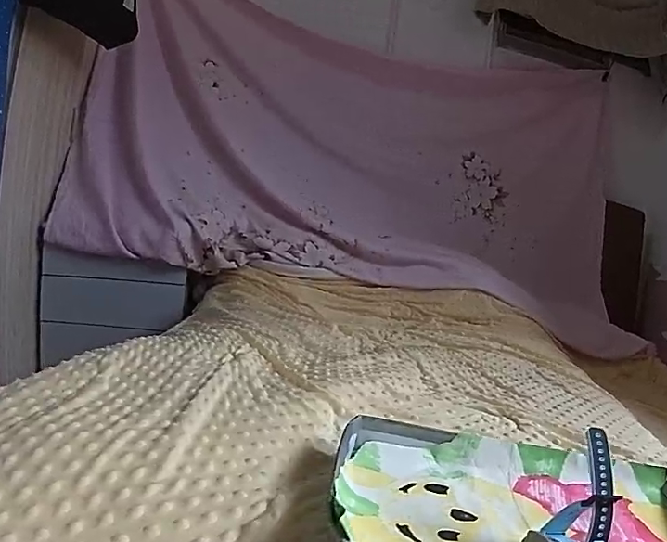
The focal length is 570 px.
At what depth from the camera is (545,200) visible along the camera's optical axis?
1.815 m

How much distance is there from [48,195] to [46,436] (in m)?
1.219

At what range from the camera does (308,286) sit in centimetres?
138.6

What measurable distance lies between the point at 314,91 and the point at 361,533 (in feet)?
5.302

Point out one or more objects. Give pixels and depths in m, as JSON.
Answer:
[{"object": "pink cloth", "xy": [326, 166], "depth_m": 1.725}, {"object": "pale yellow dotted blanket", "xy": [159, 482], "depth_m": 0.359}]

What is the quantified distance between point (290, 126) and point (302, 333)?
934 millimetres

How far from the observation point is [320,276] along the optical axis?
1.445m

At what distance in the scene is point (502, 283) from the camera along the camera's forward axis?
1.459 m

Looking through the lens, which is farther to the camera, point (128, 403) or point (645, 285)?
point (645, 285)

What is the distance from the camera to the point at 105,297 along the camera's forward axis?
1.403m

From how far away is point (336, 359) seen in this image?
2.783 ft

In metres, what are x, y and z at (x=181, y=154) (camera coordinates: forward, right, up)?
(1.558, -0.417, 0.342)

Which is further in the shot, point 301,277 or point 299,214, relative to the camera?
point 299,214

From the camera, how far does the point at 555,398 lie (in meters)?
0.836

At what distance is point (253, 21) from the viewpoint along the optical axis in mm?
1760

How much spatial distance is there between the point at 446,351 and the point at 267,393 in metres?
0.516

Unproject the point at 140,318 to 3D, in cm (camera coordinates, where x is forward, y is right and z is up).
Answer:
(141.1, -49.3, -10.8)

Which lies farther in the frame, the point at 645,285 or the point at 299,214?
the point at 645,285
